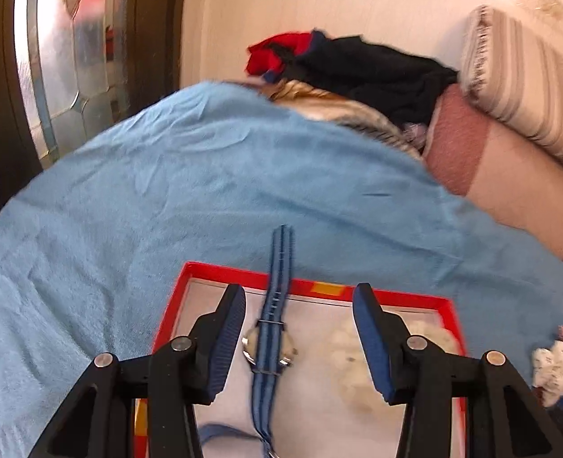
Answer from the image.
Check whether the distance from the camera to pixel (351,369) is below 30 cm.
Yes.
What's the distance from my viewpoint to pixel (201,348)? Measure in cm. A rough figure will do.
About 8 cm.
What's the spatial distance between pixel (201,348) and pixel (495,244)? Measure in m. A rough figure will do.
About 0.47 m.
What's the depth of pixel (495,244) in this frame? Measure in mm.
About 358 mm.
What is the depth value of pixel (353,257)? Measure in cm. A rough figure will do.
About 30 cm.
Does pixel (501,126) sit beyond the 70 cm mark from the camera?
No.
